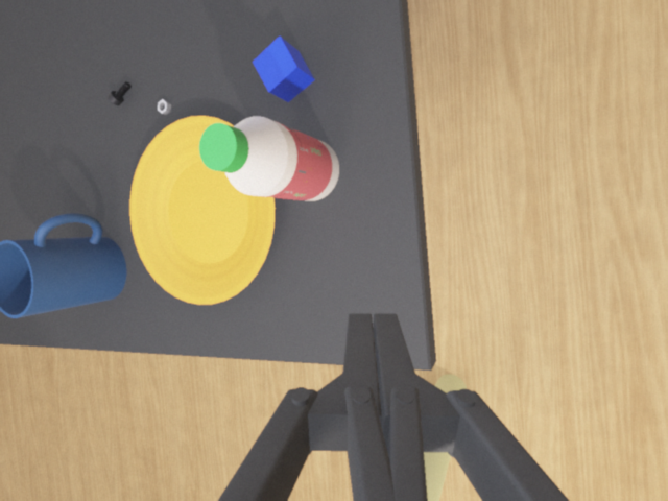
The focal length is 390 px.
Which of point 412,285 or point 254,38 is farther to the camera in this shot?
point 254,38

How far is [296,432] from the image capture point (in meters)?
0.090

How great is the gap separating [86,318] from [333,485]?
1.177 m

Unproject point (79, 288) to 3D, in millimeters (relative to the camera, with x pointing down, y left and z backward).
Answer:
(42, 278, -427)

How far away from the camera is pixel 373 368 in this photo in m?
0.108

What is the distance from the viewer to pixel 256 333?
403 millimetres

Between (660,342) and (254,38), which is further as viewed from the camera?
(660,342)

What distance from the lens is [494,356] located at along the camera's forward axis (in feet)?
3.689

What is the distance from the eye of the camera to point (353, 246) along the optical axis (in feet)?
1.155

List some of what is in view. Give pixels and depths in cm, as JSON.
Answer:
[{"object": "plate", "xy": [196, 219], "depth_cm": 42.0}, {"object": "mug", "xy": [60, 269], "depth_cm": 40.6}, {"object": "nut", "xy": [162, 105], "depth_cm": 43.0}, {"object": "cube", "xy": [283, 70], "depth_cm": 33.2}, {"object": "bolt", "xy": [119, 94], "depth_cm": 44.6}, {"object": "bottle", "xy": [270, 160], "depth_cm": 26.5}]

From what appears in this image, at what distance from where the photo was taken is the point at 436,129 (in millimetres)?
1147

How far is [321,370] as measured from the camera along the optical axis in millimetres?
1360

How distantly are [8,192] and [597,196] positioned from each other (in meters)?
1.222

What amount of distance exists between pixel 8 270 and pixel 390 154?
430 millimetres

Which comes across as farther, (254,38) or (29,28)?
(29,28)

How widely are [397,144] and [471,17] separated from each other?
0.998m

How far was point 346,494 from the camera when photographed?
1355 mm

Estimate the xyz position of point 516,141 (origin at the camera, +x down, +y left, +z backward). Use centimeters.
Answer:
(-29.7, -49.5, -106.3)
